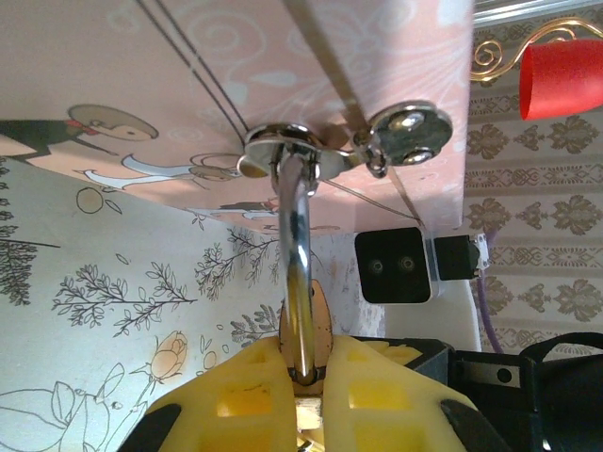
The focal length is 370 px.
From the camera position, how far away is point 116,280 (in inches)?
4.57

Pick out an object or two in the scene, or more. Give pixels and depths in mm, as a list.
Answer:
- padlock (312,315): 77 mm
- metal hasp (283,151): 68 mm

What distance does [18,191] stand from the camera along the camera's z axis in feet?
0.29

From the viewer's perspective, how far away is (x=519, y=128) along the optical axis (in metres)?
0.66

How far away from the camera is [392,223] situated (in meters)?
0.16

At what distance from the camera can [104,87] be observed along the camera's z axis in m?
0.05

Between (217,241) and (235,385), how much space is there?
101mm

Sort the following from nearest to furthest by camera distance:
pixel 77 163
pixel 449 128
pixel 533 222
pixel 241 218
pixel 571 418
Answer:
pixel 449 128
pixel 77 163
pixel 241 218
pixel 571 418
pixel 533 222

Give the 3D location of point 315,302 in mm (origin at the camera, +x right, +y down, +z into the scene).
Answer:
(3, 19, 89)

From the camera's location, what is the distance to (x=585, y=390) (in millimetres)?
185

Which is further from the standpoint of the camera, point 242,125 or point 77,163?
point 77,163

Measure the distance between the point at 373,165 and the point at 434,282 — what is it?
12.2 cm

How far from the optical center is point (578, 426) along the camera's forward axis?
0.18m

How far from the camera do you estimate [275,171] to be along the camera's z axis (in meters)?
0.07

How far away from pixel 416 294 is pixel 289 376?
118mm

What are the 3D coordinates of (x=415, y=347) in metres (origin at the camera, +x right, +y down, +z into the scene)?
(0.050, 0.054, 0.165)

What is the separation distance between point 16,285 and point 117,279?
2.9 cm

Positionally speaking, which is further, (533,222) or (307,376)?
(533,222)
